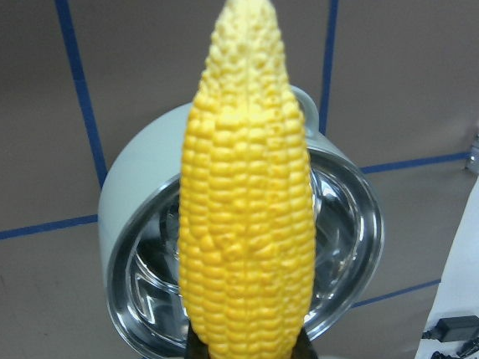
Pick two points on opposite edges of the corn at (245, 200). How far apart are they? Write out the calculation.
True span ≈ 4.1 cm
Endpoints: (180, 200), (311, 200)
Apparent span = 311 − 180 = 131 px
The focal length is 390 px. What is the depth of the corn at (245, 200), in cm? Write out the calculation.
Depth = focal length × true span / apparent span = 390 × 4.1 / 131 = 12.2 cm
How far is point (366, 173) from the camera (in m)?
0.449
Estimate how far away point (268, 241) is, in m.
0.118
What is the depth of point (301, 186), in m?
0.118
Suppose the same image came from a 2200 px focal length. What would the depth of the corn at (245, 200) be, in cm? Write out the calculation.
Depth = focal length × true span / apparent span = 2200 × 4.1 / 131 = 68.9 cm
